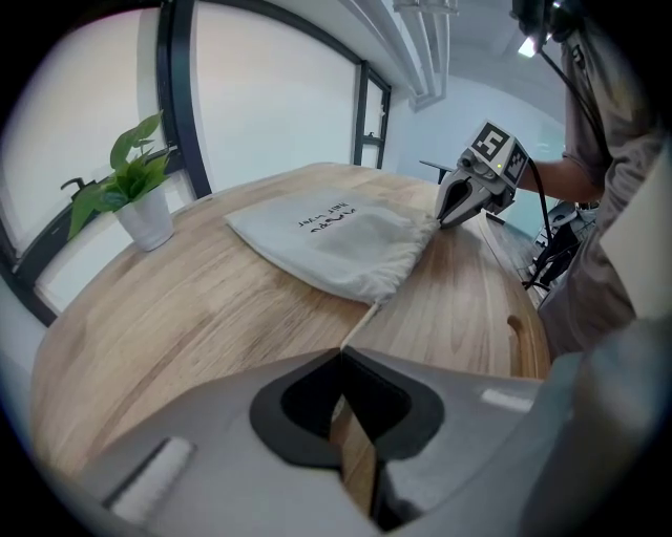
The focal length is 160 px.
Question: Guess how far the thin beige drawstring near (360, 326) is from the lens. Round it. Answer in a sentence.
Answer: The camera is 12 cm from the thin beige drawstring near (360, 326).

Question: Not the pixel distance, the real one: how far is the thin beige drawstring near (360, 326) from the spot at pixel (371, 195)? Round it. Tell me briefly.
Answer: Close to 32 cm.

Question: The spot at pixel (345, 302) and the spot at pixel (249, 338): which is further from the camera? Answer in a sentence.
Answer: The spot at pixel (345, 302) sits farther back.

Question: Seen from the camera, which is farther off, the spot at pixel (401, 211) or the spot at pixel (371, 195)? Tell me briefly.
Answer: The spot at pixel (371, 195), by depth.

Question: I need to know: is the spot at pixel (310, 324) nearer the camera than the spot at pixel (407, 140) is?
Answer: yes

